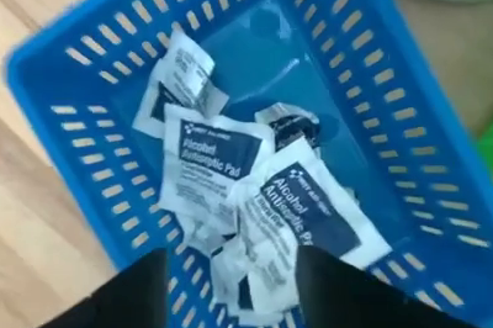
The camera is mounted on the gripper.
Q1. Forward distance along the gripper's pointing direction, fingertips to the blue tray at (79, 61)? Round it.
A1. About 5 centimeters.

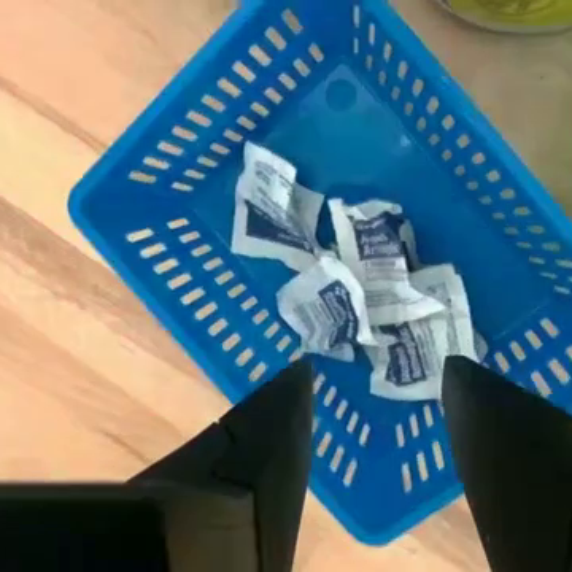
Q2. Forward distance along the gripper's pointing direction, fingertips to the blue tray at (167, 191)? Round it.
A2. About 9 centimeters.

